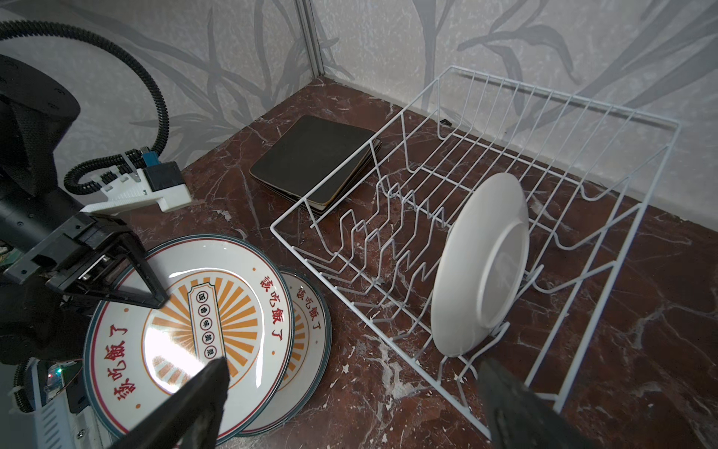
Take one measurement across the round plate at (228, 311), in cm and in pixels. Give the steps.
Actual size: about 20.0 cm
Edge pixels: (88, 329), (292, 344)
Size in the image = sqrt((292 - 88)^2 + (344 - 329)^2) = 205 px
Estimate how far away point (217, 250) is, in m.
0.29
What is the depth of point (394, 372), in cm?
32.8
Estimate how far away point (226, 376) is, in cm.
9.3
